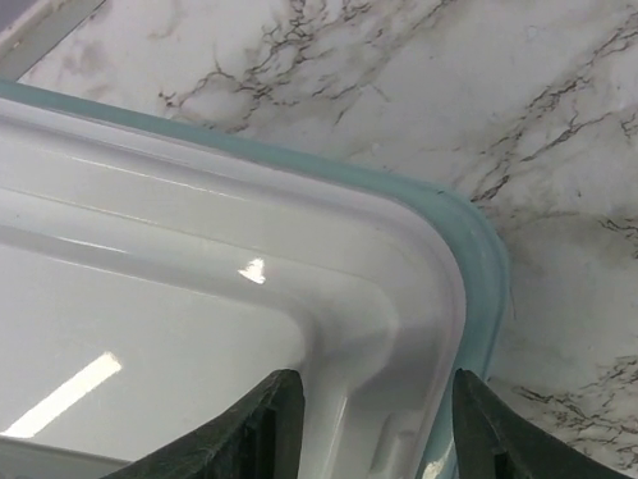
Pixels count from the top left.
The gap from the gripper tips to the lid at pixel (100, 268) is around 8.5 cm.
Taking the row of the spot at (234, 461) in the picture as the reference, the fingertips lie above it.
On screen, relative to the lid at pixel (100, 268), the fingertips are lower.
